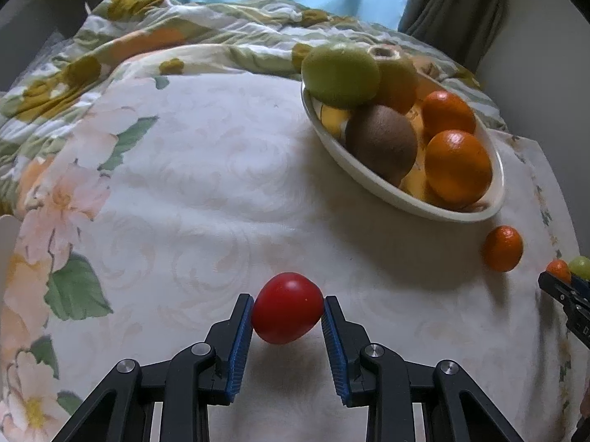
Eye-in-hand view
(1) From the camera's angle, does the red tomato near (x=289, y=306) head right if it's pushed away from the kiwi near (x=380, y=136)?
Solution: No
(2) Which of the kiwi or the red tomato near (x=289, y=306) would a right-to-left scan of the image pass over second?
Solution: The red tomato
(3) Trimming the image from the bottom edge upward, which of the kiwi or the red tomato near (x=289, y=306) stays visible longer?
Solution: The kiwi
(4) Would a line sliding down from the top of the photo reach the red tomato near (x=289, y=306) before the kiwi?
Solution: No
